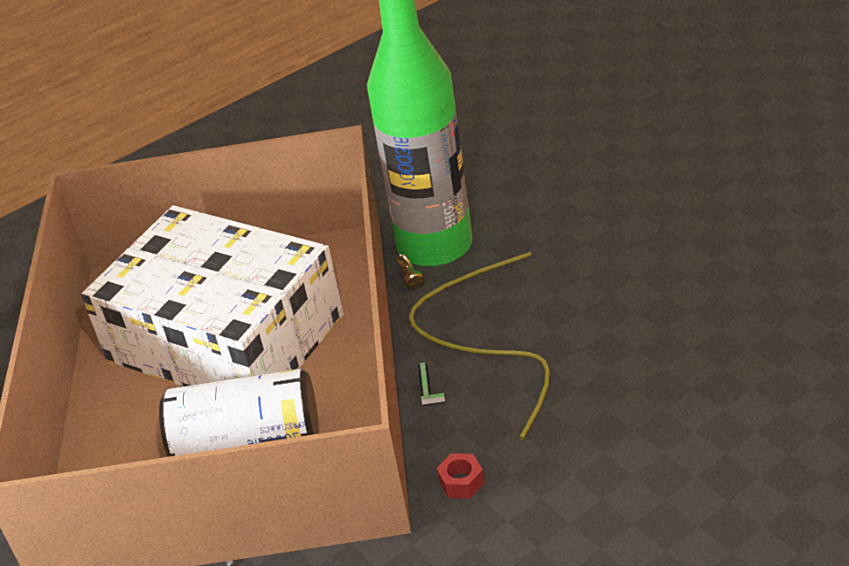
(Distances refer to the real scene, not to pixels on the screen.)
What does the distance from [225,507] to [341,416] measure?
6.65 inches

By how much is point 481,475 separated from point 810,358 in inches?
11.93

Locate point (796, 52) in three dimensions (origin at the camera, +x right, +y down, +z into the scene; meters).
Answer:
(0.416, -0.258, 1.483)

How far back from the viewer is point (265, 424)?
1.072 meters

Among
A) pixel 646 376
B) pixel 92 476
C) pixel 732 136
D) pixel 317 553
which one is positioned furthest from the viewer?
pixel 732 136

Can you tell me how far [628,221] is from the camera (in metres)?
1.294

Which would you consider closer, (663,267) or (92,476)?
(92,476)

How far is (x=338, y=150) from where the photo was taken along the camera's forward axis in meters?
1.275

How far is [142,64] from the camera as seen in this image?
3206mm

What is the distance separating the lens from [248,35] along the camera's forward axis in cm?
324.5

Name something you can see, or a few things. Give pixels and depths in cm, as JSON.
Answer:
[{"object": "hex key", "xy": [426, 387], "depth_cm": 114.5}]

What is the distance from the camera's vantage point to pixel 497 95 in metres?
1.493

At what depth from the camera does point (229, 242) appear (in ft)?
3.953

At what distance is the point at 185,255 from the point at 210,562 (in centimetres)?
29.7

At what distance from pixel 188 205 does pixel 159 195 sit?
0.098 ft

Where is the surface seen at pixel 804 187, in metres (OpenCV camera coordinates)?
(0.372, -0.093, 1.299)

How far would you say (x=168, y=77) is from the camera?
3142 mm

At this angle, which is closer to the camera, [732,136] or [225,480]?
[225,480]
